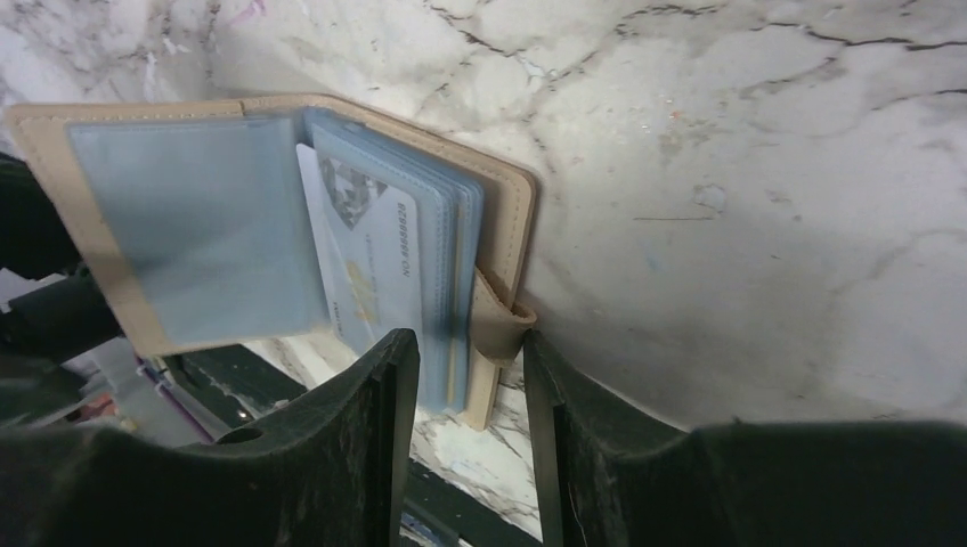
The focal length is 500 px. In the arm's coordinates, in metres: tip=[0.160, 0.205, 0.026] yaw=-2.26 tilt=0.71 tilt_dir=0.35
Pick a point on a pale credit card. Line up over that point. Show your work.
Pale credit card: pixel (360, 211)
Going straight down, the gripper lands at: (478, 331)
Offset right in the picture ≈ -0.037 m
Offset up in the picture ≈ 0.034 m
Picture right, in the arm's axes = (cos(yaw), sin(yaw)) = (cos(-2.26), sin(-2.26)) = (-0.636, -0.772)
Picture up, in the arm's axes = (-sin(yaw), cos(yaw)) = (0.772, -0.636)
Move = offset right × picture right + offset up × picture up = -0.037 × (-0.636, -0.772) + 0.034 × (0.772, -0.636) = (0.050, 0.007) m
New position = tip + move = (0.160, 0.205) + (0.050, 0.007) = (0.210, 0.212) m
Distance to move = √(0.050² + 0.007²) = 0.050 m
Lined up before moving (within 0.02 m)? 0.050 ≥ 0.02, so no
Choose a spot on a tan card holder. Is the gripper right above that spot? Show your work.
Tan card holder: pixel (38, 122)
Going straight down, the gripper lands at: (478, 331)
Offset right in the picture ≈ -0.100 m
Offset up in the picture ≈ 0.063 m
Picture right, in the arm's axes = (cos(yaw), sin(yaw)) = (cos(-2.26), sin(-2.26)) = (-0.636, -0.772)
Picture up, in the arm's axes = (-sin(yaw), cos(yaw)) = (0.772, -0.636)
Move = offset right × picture right + offset up × picture up = -0.100 × (-0.636, -0.772) + 0.063 × (0.772, -0.636) = (0.112, 0.037) m
New position = tip + move = (0.160, 0.205) + (0.112, 0.037) = (0.272, 0.242) m
Distance to move = √(0.112² + 0.037²) = 0.118 m
Lined up (within 0.02 m)? 0.118 ≥ 0.02, so no
